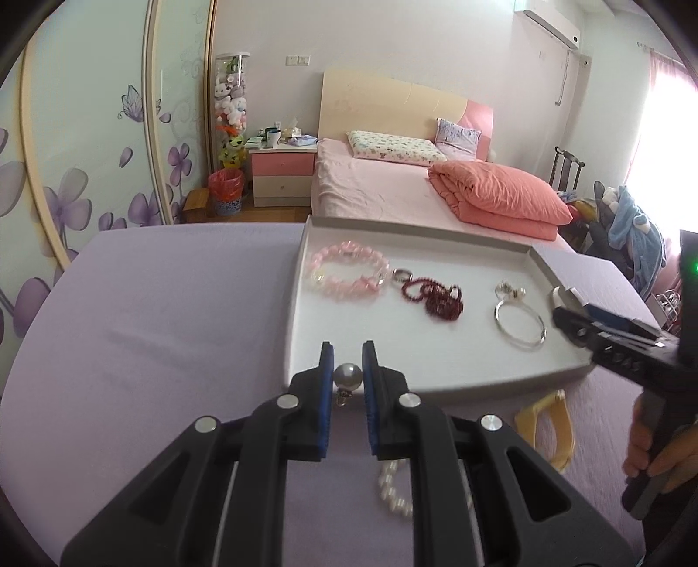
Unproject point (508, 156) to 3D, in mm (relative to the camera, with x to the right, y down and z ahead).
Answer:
(1612, -1282, 2110)

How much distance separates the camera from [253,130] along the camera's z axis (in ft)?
5.713

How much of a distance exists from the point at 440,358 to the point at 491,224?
1116mm

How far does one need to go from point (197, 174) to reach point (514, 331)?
2.059 m

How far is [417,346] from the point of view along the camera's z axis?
22.1 centimetres

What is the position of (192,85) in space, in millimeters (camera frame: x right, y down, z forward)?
(-1038, -1328, 1179)

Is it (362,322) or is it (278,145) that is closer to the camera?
(362,322)

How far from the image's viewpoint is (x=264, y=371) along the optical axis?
18.7 centimetres

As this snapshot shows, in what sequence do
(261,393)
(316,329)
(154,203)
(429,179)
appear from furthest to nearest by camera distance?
(429,179), (154,203), (316,329), (261,393)

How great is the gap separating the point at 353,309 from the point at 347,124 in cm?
195.7

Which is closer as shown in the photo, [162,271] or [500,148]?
[162,271]

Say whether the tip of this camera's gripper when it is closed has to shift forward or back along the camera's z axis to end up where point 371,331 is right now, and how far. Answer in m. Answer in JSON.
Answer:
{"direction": "forward", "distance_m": 0.097}

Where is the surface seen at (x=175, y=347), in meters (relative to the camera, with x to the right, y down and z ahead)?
(-0.145, 0.053, 0.187)

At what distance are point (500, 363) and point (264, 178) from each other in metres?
1.861

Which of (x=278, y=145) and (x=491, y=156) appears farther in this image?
(x=491, y=156)

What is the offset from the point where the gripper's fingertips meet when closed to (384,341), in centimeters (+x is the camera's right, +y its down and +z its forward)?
(3.0, 1.3, 9.0)

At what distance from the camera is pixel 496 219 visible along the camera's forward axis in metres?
1.077

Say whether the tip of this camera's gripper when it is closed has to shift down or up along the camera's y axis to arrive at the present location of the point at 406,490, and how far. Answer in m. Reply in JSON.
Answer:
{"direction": "down", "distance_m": 0.097}

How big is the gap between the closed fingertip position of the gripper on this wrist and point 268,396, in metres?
0.083

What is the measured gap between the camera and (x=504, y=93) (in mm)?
1662

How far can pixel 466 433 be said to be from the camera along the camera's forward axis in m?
0.062

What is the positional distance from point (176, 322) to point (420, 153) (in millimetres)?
1770

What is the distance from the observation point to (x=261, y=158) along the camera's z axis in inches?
63.56

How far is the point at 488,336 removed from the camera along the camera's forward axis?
0.773 feet

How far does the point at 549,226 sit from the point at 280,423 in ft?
4.999

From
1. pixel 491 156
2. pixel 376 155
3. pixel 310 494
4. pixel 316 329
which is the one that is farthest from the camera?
pixel 491 156

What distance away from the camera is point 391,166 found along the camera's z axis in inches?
60.62
